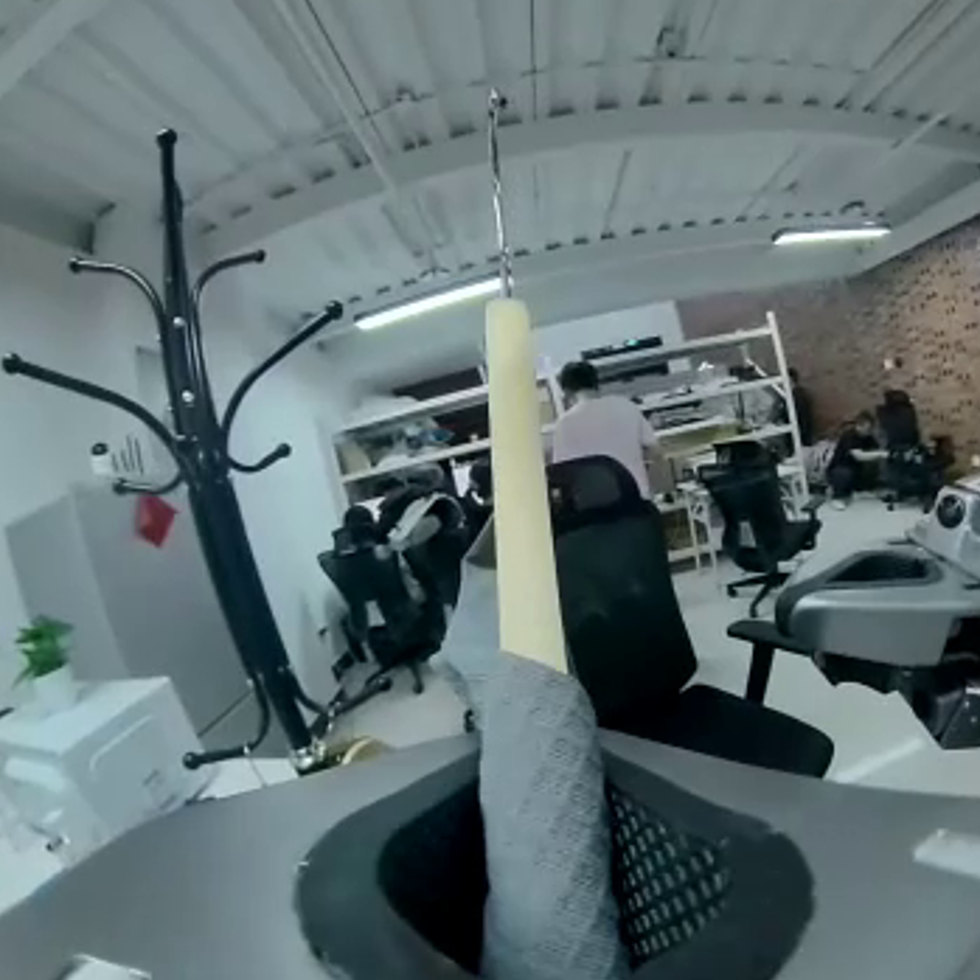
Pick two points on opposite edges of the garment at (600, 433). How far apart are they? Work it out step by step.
Actual span ≈ 42.1 cm
Edges: (561, 418), (645, 451)
Apparent span = √((645 − 561)² + (451 − 418)²) = 90 px
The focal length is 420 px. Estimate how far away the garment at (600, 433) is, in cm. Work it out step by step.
Depth = focal length × actual span ÷ apparent span = 420 × 42.1 ÷ 90 = 196.5 cm
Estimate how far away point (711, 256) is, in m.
3.50
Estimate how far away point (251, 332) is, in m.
2.44
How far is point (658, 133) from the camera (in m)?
1.64
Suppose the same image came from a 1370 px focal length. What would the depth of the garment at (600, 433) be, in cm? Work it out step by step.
Depth = focal length × actual span ÷ apparent span = 1370 × 42.1 ÷ 90 = 640.9 cm
